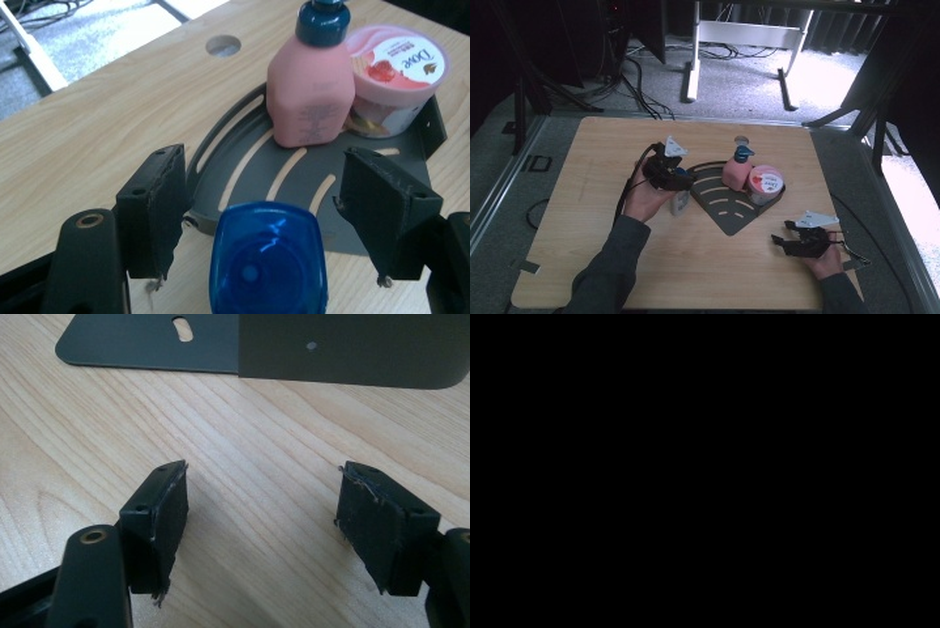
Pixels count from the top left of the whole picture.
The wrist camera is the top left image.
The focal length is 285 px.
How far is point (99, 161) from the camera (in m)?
0.298
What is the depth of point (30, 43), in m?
1.321
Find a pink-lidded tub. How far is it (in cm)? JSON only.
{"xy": [393, 75], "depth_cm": 25.0}
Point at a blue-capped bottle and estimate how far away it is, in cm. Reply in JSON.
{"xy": [311, 91], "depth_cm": 22.7}
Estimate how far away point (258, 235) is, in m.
0.081
